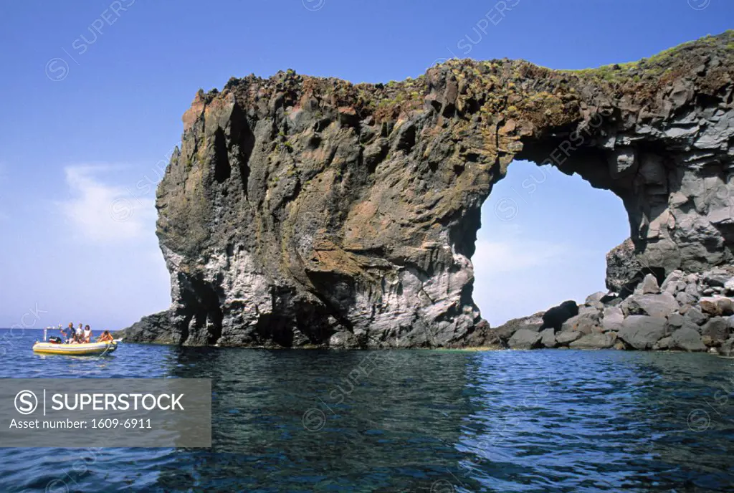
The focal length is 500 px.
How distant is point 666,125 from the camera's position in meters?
43.3

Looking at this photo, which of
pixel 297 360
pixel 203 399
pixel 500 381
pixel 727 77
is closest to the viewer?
pixel 203 399

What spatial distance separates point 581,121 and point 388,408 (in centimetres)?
3715

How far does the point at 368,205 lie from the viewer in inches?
1694

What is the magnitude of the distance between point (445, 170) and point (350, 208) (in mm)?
8769

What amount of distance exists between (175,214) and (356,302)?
729 inches

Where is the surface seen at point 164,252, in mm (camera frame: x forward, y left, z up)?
(45938, 18671, -562)

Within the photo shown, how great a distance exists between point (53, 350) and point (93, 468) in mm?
29211

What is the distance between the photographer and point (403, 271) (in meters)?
41.5

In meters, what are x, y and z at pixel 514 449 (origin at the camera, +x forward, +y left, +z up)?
(10.89, -3.22, -4.44)

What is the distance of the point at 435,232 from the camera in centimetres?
4125

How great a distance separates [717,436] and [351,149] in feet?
118

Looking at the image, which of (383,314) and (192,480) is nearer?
(192,480)

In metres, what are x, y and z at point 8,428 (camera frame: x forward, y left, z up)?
(11.84, 8.51, -4.32)

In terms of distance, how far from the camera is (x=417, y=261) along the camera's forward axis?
41.0m

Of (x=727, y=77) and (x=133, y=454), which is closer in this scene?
(x=133, y=454)

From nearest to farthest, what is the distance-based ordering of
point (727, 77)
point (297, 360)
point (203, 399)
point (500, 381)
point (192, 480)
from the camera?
point (192, 480), point (203, 399), point (500, 381), point (297, 360), point (727, 77)

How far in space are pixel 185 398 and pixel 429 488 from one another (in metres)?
10.6

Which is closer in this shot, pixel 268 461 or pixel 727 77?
pixel 268 461

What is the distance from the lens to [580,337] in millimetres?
40906

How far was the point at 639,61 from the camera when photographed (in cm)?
4825

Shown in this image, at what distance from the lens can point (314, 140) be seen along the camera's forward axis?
4416 centimetres

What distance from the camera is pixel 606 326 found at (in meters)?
41.8
